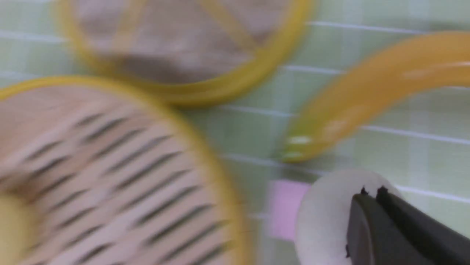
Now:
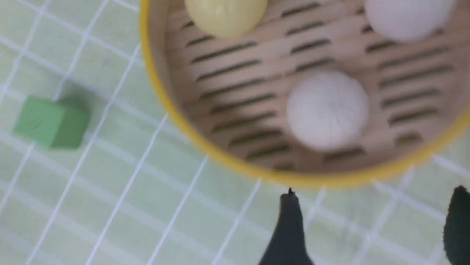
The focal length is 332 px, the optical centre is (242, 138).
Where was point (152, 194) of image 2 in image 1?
out of view
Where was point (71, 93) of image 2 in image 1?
out of view
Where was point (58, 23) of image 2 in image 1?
out of view
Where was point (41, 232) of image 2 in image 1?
out of view
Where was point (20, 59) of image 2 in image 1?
out of view
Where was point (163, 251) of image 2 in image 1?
out of view
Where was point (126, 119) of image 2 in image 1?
out of view
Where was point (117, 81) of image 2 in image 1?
out of view
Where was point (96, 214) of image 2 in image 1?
out of view
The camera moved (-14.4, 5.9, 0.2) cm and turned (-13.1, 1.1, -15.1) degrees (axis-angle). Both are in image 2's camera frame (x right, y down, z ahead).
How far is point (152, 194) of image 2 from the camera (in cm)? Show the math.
In image 1: out of view, so can't triangulate
Estimated depth ≈ 27.5 cm
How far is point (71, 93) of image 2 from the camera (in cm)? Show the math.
In image 1: out of view, so can't triangulate
Estimated depth ≈ 28.6 cm
